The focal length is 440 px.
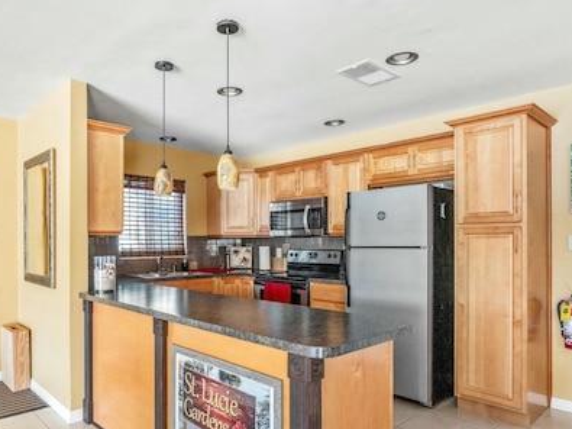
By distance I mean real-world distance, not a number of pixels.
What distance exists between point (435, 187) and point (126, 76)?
2.50 m

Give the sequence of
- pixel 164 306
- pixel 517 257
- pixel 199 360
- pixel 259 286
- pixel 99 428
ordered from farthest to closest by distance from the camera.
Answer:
1. pixel 259 286
2. pixel 517 257
3. pixel 99 428
4. pixel 164 306
5. pixel 199 360

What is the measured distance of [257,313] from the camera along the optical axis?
221 centimetres

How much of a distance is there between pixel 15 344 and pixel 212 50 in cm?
290

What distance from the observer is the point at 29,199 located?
3.60 m

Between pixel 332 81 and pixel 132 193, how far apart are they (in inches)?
107

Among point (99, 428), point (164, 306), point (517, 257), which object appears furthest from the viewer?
point (517, 257)

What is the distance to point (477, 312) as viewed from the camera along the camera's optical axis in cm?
345

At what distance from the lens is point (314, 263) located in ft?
15.8

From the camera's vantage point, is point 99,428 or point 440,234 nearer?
point 99,428

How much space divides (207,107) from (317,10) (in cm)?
169

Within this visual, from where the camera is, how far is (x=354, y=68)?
10.2ft

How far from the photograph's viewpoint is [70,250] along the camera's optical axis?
9.71ft

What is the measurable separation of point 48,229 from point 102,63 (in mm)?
1343

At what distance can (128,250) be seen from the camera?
4.79 metres

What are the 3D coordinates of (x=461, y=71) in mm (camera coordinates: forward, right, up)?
(3245, 1176, 961)

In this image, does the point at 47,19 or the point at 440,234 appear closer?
the point at 47,19

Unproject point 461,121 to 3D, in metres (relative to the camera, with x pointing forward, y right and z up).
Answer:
(3.57, 1.31, 0.69)

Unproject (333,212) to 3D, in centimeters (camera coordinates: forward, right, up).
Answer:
(469, 48, 1)

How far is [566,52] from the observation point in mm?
3031

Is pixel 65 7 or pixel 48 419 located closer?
pixel 65 7

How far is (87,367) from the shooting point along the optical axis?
293cm

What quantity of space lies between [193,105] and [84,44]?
1.24m
